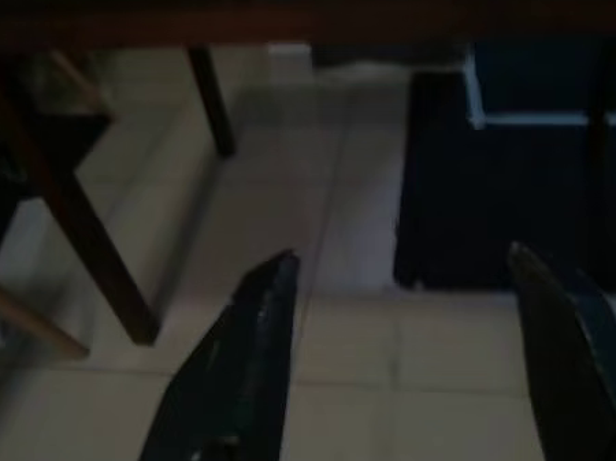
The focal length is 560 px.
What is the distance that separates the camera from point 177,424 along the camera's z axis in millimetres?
73

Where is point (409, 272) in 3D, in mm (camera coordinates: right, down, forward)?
(199, 82, 1083)

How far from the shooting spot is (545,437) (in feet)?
0.30

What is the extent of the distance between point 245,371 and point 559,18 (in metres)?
0.55

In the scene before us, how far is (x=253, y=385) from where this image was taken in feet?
0.25

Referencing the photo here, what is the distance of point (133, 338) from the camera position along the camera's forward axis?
1.05 meters

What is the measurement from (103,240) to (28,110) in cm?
24.1

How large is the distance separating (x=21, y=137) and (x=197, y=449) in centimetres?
78.5

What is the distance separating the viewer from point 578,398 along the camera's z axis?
7.8 cm

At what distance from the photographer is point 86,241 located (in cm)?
88.3

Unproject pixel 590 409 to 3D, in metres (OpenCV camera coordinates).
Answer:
(0.039, 0.025, 0.075)

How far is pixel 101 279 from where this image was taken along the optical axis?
0.94 m

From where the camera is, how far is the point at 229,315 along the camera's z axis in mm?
90

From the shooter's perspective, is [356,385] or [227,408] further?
[356,385]

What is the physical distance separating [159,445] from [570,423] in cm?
5.7

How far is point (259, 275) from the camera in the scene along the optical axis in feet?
0.32

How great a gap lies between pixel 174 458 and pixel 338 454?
856 millimetres

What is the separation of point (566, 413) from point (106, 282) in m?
0.94

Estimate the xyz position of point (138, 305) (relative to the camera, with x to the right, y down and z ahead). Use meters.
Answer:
(-0.291, 0.129, 1.007)
